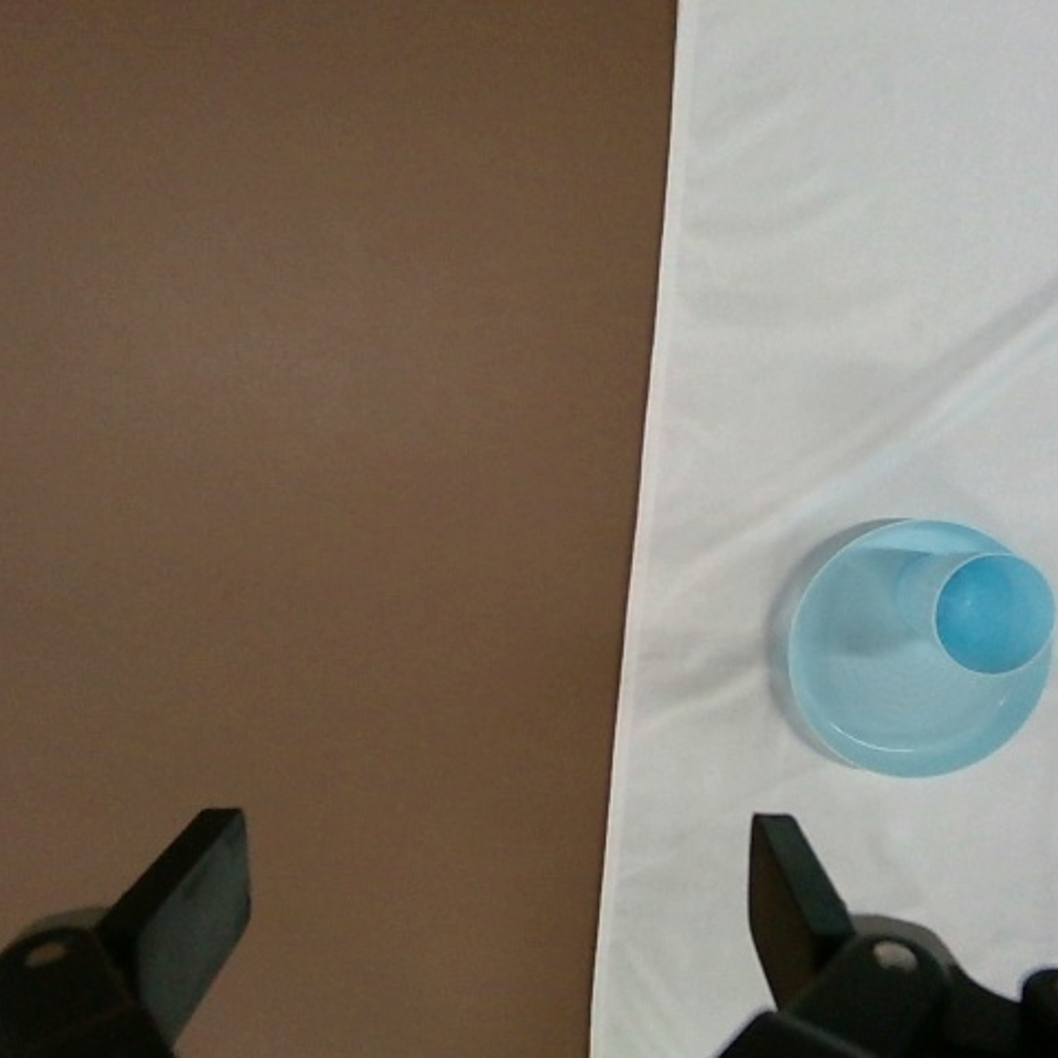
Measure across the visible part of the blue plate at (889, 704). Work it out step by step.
Real size ~ 18.3 cm
Opposite edges: (861, 537), (963, 767)
Size in the image = sqrt((963 - 861)**2 + (767 - 537)**2) = 252 px
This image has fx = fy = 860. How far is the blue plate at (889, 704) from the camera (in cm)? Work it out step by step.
Distance from the camera = focal length * real size / size in the image = 860 * 18.3 / 252 = 62.5 cm
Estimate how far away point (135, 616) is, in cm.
61.1
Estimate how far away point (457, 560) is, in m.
0.605
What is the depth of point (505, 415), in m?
0.592
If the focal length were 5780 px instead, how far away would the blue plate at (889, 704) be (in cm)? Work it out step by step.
Distance from the camera = focal length * real size / size in the image = 5780 * 18.3 / 252 = 419.7 cm
